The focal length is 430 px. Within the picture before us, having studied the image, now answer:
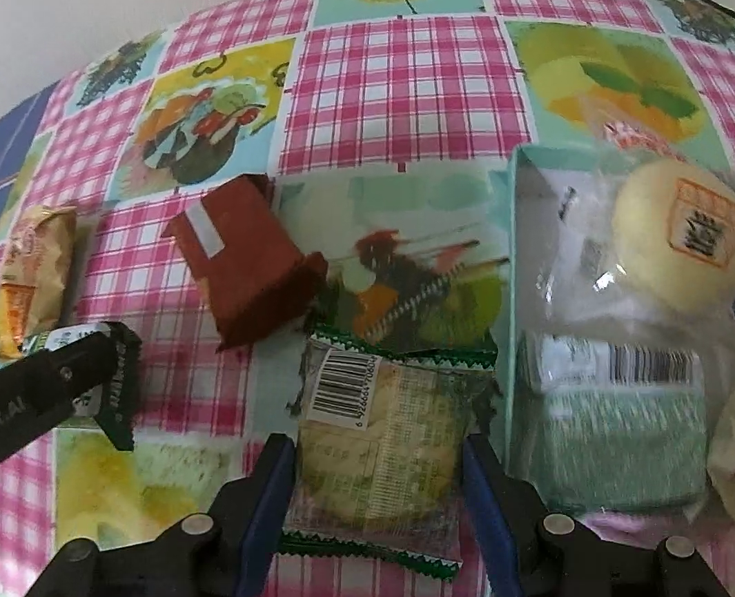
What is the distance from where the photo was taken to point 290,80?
227 millimetres

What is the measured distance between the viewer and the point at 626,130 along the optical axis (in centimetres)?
11.6

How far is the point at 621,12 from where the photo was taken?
207 millimetres

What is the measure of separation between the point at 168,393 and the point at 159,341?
26 millimetres

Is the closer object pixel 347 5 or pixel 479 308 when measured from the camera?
pixel 479 308

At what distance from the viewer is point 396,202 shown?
0.604 ft

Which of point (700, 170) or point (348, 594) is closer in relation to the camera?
point (700, 170)

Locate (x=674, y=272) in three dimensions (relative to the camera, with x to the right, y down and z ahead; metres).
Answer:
(0.099, -0.010, 0.112)

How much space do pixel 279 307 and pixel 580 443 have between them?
0.384ft

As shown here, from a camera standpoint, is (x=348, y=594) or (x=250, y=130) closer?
(x=348, y=594)

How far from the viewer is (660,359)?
0.111 m

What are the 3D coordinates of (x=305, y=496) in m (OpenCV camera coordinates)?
(-0.019, 0.059, 0.116)

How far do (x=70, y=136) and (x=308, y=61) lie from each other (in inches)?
8.56

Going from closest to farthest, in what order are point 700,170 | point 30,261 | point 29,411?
point 29,411, point 700,170, point 30,261

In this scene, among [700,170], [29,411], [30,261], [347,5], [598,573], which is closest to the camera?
[598,573]

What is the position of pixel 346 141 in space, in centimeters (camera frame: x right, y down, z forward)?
(-1.0, -7.8, 20.1)

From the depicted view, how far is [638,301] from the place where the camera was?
12.3 cm

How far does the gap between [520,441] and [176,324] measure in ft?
0.509

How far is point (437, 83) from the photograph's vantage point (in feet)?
0.667

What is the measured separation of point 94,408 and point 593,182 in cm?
20.3

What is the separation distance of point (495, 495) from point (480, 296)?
9.2cm

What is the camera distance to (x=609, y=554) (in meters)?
0.063

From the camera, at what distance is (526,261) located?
0.465ft
